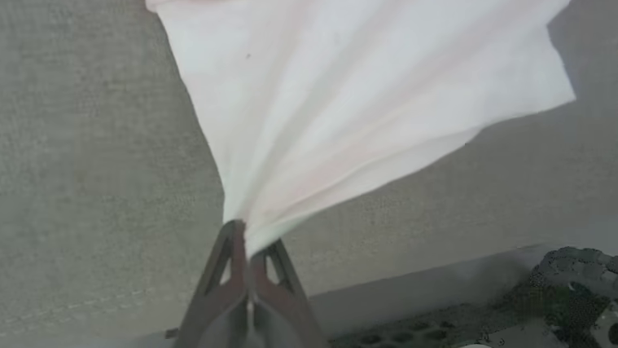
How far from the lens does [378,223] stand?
211 mm

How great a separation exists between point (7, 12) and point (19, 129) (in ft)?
0.157

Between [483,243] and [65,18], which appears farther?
[483,243]

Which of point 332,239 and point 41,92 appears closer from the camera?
point 41,92

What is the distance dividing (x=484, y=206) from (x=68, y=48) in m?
0.219

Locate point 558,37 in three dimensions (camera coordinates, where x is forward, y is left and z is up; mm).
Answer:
(207, -120, 66)

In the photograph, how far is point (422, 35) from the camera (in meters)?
0.181

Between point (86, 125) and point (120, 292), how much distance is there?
0.253ft

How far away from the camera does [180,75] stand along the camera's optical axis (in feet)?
0.536

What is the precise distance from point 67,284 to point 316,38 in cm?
15.3

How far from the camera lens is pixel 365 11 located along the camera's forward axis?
17.1cm

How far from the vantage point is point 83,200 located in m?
0.161

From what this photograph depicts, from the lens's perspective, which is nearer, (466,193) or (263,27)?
(263,27)

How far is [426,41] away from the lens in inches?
7.15

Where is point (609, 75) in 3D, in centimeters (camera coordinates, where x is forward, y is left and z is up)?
(21.7, -15.1, 5.0)

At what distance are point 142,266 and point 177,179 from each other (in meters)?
0.043

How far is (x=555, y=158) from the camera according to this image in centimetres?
23.0

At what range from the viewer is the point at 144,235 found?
0.171 m

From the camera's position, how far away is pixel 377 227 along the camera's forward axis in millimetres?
212

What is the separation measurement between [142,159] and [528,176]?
199 mm

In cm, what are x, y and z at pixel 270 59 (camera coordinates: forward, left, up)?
(16.4, 1.6, 4.7)
